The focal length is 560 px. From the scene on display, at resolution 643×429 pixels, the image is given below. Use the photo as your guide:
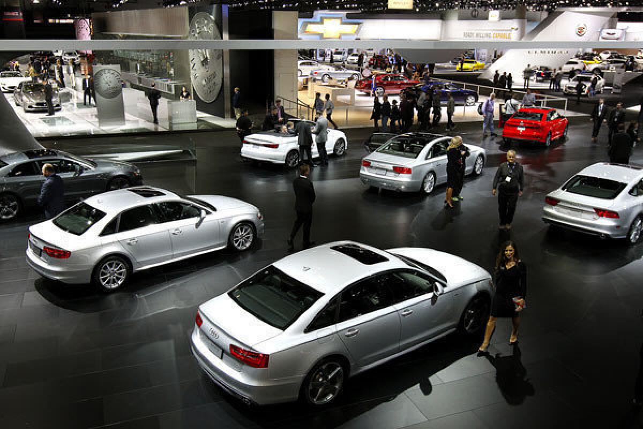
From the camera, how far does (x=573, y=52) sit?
46219mm

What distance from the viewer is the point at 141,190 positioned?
985cm

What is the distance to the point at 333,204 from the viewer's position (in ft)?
44.4

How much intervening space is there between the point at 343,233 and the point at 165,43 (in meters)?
8.69

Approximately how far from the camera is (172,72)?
80.3 feet

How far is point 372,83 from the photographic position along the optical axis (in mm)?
32594

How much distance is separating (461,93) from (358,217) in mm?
19322

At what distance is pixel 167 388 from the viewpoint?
6398 mm

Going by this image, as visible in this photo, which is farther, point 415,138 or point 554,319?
point 415,138

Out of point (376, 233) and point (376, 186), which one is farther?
point (376, 186)

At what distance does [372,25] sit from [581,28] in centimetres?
1581

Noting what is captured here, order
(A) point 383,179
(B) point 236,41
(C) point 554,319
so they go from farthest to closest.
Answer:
(B) point 236,41, (A) point 383,179, (C) point 554,319

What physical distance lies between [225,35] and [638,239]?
58.8 feet

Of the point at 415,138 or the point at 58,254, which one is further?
the point at 415,138

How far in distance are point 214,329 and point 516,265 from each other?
367cm

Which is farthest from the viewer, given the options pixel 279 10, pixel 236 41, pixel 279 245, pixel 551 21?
pixel 551 21

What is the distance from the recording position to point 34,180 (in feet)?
39.7

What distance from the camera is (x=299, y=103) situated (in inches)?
1027

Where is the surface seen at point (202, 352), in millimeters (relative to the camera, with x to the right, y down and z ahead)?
(-1285, 1488, 6113)

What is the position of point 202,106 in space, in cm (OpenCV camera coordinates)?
(-562, -509, 2661)

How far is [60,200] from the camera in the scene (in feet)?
34.0

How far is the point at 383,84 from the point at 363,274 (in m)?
28.0

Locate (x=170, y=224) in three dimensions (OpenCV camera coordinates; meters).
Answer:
(-2.49, 0.16, 9.27)
